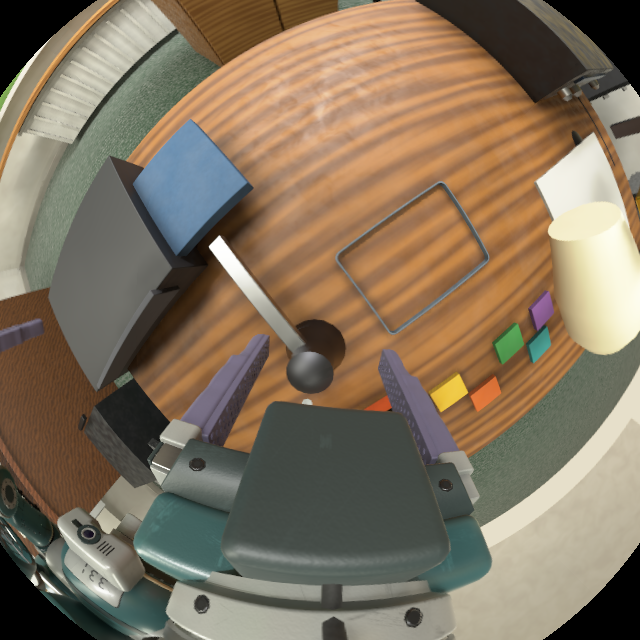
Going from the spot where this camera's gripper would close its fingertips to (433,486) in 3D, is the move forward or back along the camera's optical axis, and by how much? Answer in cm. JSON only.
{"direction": "back", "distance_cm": 11.9}

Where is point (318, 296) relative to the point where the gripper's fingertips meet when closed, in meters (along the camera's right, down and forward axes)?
(-0.006, -0.056, 0.158)

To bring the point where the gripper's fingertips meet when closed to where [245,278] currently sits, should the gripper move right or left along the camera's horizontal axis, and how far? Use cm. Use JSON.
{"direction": "left", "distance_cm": 9.3}

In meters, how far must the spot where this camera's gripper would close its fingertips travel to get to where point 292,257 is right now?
0.19

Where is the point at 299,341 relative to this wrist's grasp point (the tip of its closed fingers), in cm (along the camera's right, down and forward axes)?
(-2.9, 0.3, 11.9)

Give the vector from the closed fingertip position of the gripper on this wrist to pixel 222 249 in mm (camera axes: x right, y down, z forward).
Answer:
(-123, -110, 96)

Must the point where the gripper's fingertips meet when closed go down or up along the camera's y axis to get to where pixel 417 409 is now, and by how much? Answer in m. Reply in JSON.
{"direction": "down", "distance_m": 0.018}

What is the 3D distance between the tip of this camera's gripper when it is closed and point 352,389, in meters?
0.21

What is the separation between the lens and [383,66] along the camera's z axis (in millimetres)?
216

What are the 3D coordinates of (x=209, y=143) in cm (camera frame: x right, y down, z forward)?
(-14.1, -22.5, 21.7)

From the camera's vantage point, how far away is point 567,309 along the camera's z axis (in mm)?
120

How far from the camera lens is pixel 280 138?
0.881 feet

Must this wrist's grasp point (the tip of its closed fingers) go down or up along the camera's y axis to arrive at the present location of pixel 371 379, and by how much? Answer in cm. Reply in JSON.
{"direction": "down", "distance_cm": 6.9}

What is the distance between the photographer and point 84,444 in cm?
87.6

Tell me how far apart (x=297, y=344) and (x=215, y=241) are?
0.17 meters

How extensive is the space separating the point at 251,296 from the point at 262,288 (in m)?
0.02

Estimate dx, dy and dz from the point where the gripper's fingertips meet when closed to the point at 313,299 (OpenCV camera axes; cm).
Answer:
(-1.3, -5.2, 15.9)

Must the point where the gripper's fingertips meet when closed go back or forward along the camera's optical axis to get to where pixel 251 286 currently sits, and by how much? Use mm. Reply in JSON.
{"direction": "forward", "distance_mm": 106}

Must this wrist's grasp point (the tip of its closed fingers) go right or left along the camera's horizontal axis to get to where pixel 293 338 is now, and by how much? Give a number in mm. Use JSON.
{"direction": "left", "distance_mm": 36}

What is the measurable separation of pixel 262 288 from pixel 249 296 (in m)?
0.02
